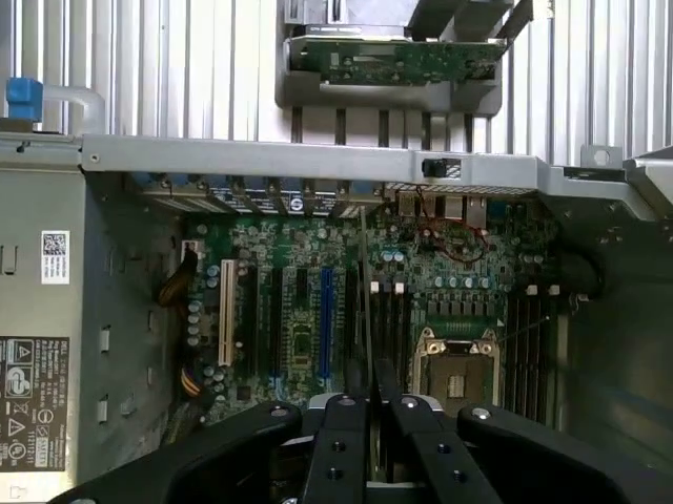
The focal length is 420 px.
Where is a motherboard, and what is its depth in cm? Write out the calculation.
Position in the image: (274, 331)
Edge pixels: (186, 315), (507, 301)
Size in the image = sqrt((507 - 186)**2 + (315 - 301)**2) = 321 px
True size ~ 27.9 cm
Distance = focal length * true size / size in the image = 420 * 27.9 / 321 = 36.5 cm
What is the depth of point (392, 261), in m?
0.359
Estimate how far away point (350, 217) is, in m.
0.346
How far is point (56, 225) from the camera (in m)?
0.197
